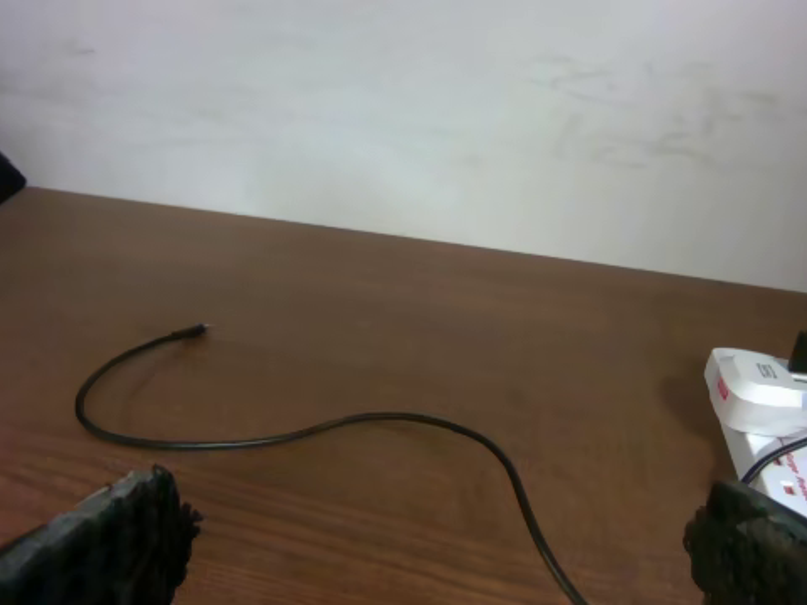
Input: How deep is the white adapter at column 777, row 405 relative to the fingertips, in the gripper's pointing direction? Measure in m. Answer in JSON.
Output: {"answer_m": 0.200}
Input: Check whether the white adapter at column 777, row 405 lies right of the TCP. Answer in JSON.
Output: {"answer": true}
